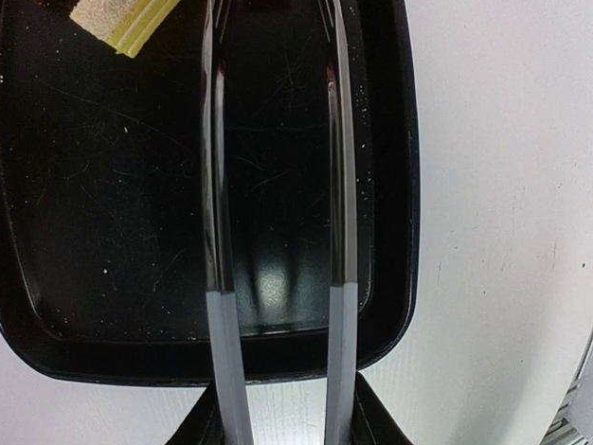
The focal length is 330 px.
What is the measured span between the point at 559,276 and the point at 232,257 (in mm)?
231

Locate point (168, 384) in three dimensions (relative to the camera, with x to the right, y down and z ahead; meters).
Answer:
(-0.068, 0.086, 0.149)

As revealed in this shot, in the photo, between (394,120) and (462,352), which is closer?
(394,120)

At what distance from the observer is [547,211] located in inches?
6.80

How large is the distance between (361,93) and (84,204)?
6.02 inches

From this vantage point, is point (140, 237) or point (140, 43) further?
point (140, 237)

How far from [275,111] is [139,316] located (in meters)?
0.13

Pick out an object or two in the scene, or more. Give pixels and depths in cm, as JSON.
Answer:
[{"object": "black rectangular tray", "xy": [107, 186], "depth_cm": 14.6}, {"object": "yellow cake", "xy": [123, 20], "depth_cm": 10.3}]

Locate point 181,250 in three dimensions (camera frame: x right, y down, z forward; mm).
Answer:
(-58, 14, 157)

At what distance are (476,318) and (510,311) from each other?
30mm

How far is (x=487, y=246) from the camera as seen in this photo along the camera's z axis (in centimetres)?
17.3

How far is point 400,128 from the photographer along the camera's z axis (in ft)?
0.44

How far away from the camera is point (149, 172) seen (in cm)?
14.7

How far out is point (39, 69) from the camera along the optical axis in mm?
127

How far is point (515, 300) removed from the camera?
185mm

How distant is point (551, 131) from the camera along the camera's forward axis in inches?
6.35

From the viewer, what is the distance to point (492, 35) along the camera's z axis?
0.15m
